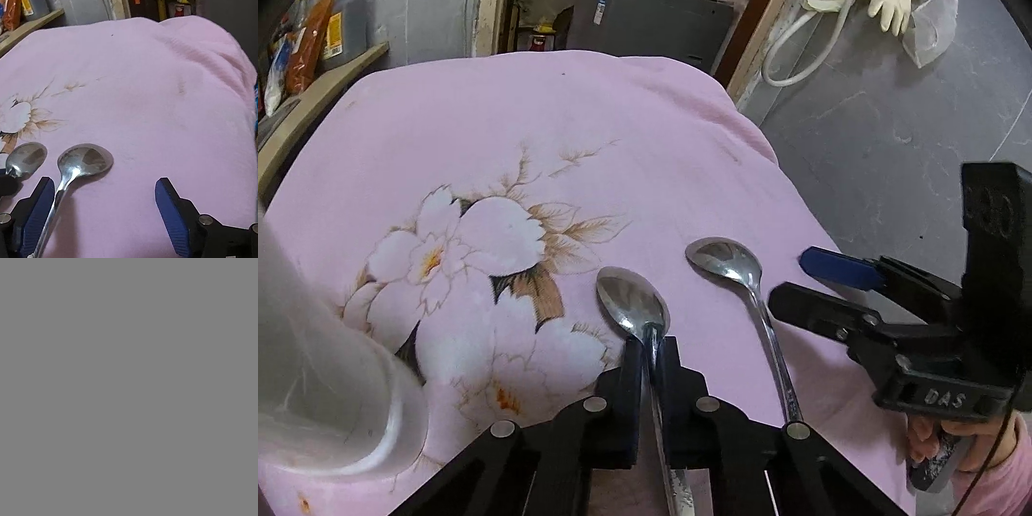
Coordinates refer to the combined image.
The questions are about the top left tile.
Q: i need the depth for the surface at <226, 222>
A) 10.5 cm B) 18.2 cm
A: A
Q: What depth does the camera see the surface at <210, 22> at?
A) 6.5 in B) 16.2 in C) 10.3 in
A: C
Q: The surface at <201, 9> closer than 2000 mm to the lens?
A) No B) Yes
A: B
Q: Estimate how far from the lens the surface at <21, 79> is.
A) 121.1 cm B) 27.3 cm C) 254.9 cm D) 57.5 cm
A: B
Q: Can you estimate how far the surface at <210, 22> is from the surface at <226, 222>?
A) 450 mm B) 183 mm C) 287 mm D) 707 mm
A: C
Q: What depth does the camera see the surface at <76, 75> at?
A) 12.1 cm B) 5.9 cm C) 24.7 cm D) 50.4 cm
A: C
